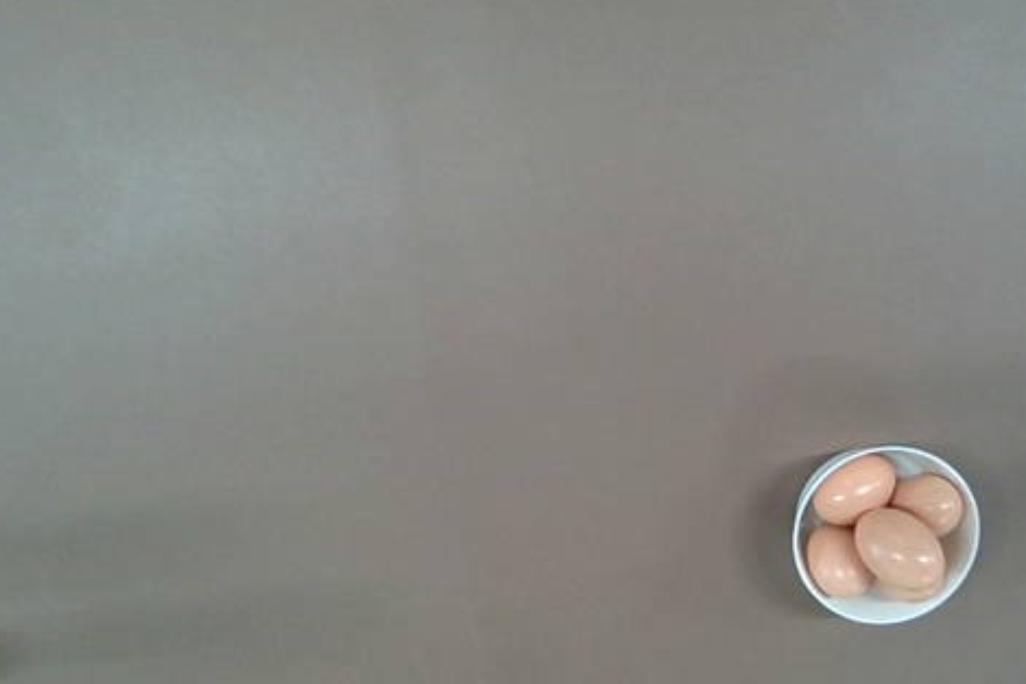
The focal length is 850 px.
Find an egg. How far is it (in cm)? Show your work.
Location: (859, 486)
Opposite edges: (817, 510), (894, 469)
Size in the image = √((894 − 817)² + (510 − 469)²) = 87 px
Real size ≈ 5.4 cm
Distance from the camera = focal length × real size ÷ size in the image = 850 × 5.4 ÷ 87 = 52.8 cm
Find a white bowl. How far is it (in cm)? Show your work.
Location: (874, 610)
Opposite edges: (793, 535), (979, 535)
Size in the image = 979 − 793 = 186 px
Real size ≈ 11.5 cm
Distance from the camera = focal length × real size ÷ size in the image = 850 × 11.5 ÷ 186 = 52.6 cm
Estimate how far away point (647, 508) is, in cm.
57.5
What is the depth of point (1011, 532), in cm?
57.6
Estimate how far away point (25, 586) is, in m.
0.59
